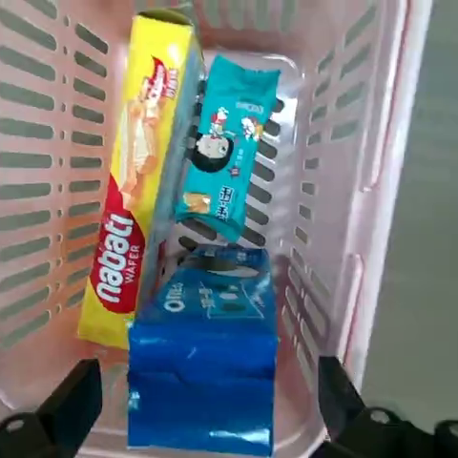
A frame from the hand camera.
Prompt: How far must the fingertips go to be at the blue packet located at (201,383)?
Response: about 1.4 centimetres

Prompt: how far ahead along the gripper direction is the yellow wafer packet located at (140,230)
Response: about 6.6 centimetres

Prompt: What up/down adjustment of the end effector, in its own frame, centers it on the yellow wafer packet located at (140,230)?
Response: 4.7 centimetres up

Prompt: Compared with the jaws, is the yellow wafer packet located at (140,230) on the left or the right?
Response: left

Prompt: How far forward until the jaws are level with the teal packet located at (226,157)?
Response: about 12.1 centimetres

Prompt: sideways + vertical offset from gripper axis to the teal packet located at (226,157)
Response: 0.3 centimetres right / 9.3 centimetres up

